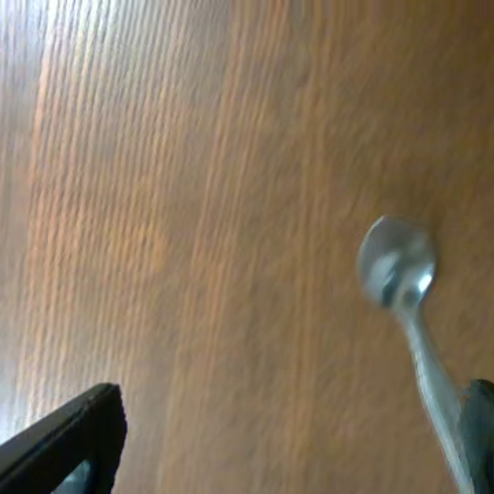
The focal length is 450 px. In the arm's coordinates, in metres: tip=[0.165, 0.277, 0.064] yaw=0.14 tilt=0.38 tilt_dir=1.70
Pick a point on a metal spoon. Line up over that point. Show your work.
Metal spoon: at (397, 251)
Going straight down, the gripper lands at: (292, 320)
Offset right in the picture ~ 0.039 m
Offset up in the picture ~ 0.026 m
Picture right, in the arm's axes = (cos(yaw), sin(yaw)) = (cos(0.14), sin(0.14)) = (0.990, 0.140)
Picture up, in the arm's axes = (-sin(yaw), cos(yaw)) = (-0.140, 0.990)
Move = offset right * picture right + offset up * picture up = 0.039 * (0.990, 0.140) + 0.026 * (-0.140, 0.990) = (0.035, 0.031) m
New position = tip + move = (0.165, 0.277) + (0.035, 0.031) = (0.200, 0.308) m
Distance to move = sqrt(0.035**2 + 0.031**2) = 0.047 m
Lined up to begin with (within 0.02 m)? 0.047 >= 0.02, so no
